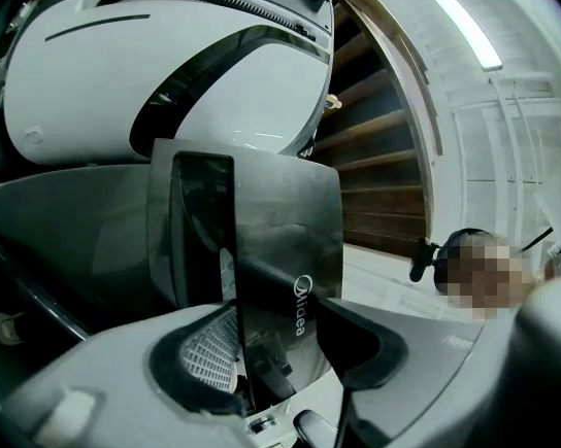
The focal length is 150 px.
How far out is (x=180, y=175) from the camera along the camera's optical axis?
77mm

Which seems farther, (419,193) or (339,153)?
(339,153)

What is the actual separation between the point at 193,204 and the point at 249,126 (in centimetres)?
32.5

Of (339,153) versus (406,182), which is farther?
(339,153)

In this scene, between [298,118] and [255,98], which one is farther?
[298,118]

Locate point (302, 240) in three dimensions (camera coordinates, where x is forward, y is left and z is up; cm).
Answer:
(10.0, -1.4, -1.1)

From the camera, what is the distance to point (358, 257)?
1.741 meters

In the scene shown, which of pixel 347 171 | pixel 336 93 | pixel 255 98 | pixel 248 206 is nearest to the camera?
pixel 248 206

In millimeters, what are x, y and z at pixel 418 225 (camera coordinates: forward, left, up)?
(1166, -1261, -9)

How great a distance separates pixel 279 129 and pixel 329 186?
330mm

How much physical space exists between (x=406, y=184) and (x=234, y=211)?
139.9 centimetres

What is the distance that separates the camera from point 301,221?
100 millimetres

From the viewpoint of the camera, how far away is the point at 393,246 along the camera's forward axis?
59.69 inches

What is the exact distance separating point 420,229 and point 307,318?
163.1cm

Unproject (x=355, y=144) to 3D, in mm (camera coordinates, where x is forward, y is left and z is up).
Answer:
(1225, -665, 704)

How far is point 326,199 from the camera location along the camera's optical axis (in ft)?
0.357

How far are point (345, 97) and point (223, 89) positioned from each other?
1.178 meters

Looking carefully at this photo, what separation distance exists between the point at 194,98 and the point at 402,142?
4.142 ft

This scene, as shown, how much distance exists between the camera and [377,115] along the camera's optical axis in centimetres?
86.1

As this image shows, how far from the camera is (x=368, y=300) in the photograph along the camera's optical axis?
72.23 inches

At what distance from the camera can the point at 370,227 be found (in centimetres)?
161.3

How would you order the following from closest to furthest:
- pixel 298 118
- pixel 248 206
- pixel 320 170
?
pixel 248 206, pixel 320 170, pixel 298 118

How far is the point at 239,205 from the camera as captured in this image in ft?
0.275
